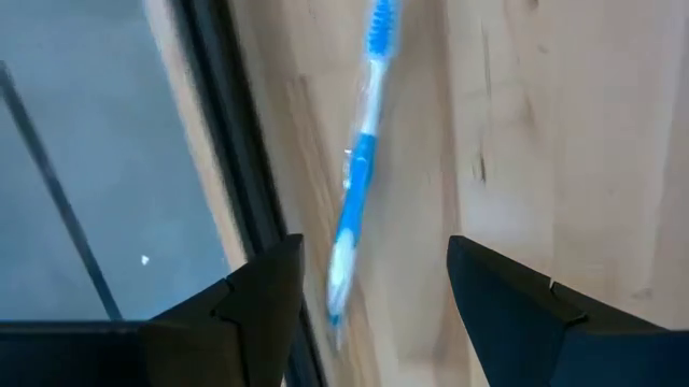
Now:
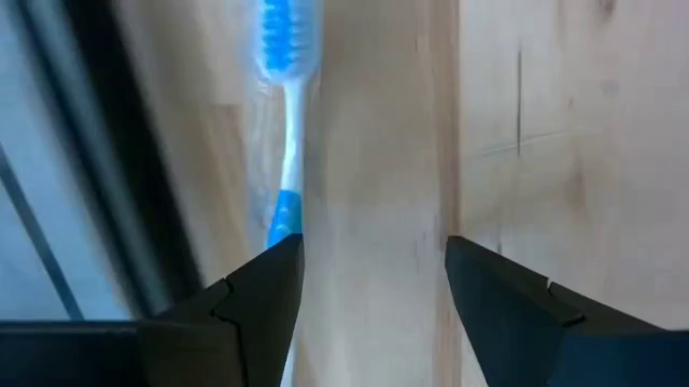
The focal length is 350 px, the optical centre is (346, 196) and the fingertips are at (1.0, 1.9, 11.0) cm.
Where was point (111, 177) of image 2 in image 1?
[235, 131]
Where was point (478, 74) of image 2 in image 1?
[461, 45]
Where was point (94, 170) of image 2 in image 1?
[226, 127]
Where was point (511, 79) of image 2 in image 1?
[481, 47]
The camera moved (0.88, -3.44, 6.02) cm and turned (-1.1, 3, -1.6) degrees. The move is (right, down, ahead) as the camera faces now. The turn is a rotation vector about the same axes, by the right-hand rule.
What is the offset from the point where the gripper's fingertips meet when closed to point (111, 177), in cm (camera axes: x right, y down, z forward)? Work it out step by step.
Same point in image 1: (235, 131)
Lens distortion: small
Corrected for the turn = (235, 131) rotated by (1.1, -3, 1.6) degrees = (216, 119)
Disparity in x = 216 − 111 = 105 px
Pixels from centre = 216 − 346 = -130 px
Depth = (focal length × move right − pixels from centre × move ahead) ÷ disparity = (350 × 0.88 − (-130) × 6.02) ÷ 105 = (308 − (-782.6)) ÷ 105 = 1090.6 ÷ 105 = 10.4 cm
Right of the camera = (x − centre x) × depth ÷ focal length = (111 − 346) × 10.4 ÷ 350 = -7.0 cm
Down from the camera = (y − centre y) × depth ÷ focal length = (177 − 196) × 10.4 ÷ 350 = -0.6 cm
From the fingertips = (right, down, depth) − fingertips = (-7.0, -0.6, 10.4) − (1.0, 1.9, 11.0) = (-8.0, -2.5, -0.6) cm
If I closed now, would that point be between the fingertips? no
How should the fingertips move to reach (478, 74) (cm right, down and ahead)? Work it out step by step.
Same point in image 1: (461, 45)
Lens distortion: small
Corrected for the turn = (461, 45) rotated by (1.1, -3, 1.6) degrees = (446, 42)
Disparity in x = 446 − 478 = -32 px
Pixels from centre = 446 − 346 = 100 px
Depth = (focal length × move right − pixels from centre × move ahead) ÷ disparity = (350 × 0.88 − 100 × 6.02) ÷ (-32) = (308 − 602) ÷ (-32) = -294 ÷ (-32) = 9.2 cm
Right of the camera = (x − centre x) × depth ÷ focal length = (478 − 346) × 9.2 ÷ 350 = 3.5 cm
Down from the camera = (y − centre y) × depth ÷ focal length = (74 − 196) × 9.2 ÷ 350 = -3.2 cm
From the fingertips = (right, down, depth) − fingertips = (3.5, -3.2, 9.2) − (1.0, 1.9, 11.0) = (2.5, -5.1, -1.8) cm
If I closed now, would that point be between the fingertips? no
